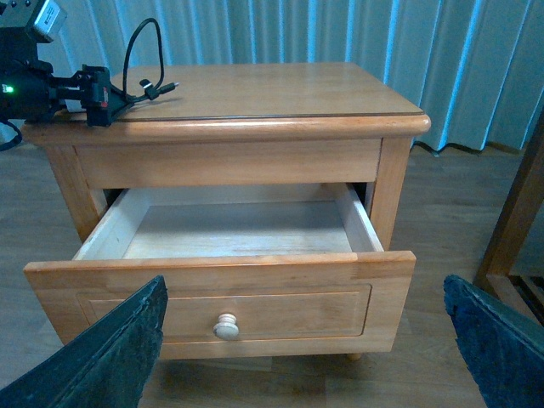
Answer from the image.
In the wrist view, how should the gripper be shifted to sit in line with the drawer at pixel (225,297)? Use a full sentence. To center the drawer at pixel (225,297) on the tool axis, the gripper moves 5.5 cm to the left and 17.3 cm down.
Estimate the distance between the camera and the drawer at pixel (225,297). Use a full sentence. In camera coordinates, the drawer at pixel (225,297) has a depth of 33.2 cm.
